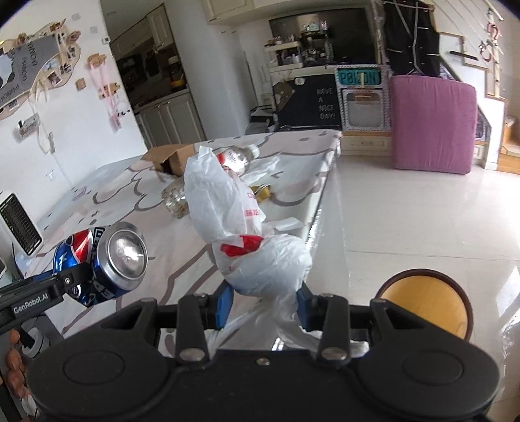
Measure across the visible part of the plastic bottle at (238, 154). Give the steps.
Actual size ~ 5.3 cm
Endpoints: (234, 146), (247, 170)
Size in the image = sqrt((247 - 234)**2 + (170 - 146)**2) = 27 px
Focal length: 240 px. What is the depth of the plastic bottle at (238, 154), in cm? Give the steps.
Distance from the camera = focal length * actual size / size in the image = 240 * 5.3 / 27 = 47.1 cm
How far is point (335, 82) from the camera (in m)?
1.71
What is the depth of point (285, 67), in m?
1.80
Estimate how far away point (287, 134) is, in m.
0.65
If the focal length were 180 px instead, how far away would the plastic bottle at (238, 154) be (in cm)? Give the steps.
Distance from the camera = focal length * actual size / size in the image = 180 * 5.3 / 27 = 35.3 cm
